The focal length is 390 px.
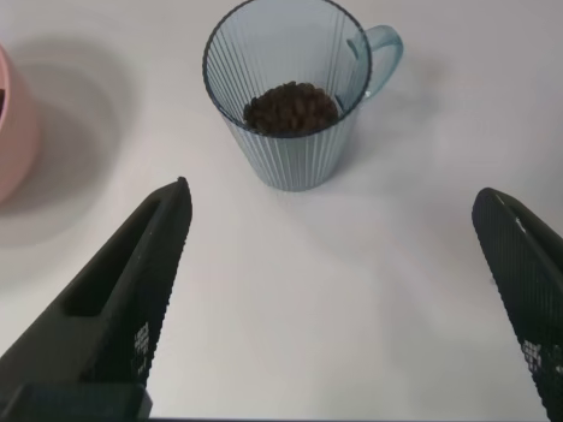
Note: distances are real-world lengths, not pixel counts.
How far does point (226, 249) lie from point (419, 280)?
0.140 meters

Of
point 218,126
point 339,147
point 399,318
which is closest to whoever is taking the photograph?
point 339,147

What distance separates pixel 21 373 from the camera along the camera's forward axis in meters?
0.068

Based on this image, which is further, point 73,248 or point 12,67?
point 73,248

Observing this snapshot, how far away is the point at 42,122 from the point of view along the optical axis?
0.324 meters

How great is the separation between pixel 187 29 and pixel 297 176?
0.605 ft

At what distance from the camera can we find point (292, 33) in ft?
0.760

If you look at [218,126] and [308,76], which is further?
[218,126]

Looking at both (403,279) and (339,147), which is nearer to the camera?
(339,147)

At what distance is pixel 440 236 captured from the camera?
0.918 feet

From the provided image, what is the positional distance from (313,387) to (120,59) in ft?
0.989

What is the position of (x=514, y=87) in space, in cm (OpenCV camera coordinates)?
(19.1, -10.2, 31.0)

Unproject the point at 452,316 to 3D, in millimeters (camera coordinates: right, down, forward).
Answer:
(120, 74, 264)

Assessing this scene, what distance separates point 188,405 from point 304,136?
0.193 metres

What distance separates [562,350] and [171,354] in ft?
0.793

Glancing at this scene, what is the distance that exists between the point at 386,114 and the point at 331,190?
7.8 centimetres

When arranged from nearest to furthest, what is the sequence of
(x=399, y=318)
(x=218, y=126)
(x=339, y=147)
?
(x=339, y=147) → (x=399, y=318) → (x=218, y=126)

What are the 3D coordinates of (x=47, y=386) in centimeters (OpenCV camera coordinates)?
(-3.8, 2.9, 6.5)

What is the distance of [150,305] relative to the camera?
0.306 feet

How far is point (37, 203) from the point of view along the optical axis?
0.994 feet

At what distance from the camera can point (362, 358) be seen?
10.25 inches

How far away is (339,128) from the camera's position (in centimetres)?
19.8

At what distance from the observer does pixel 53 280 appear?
0.937 feet
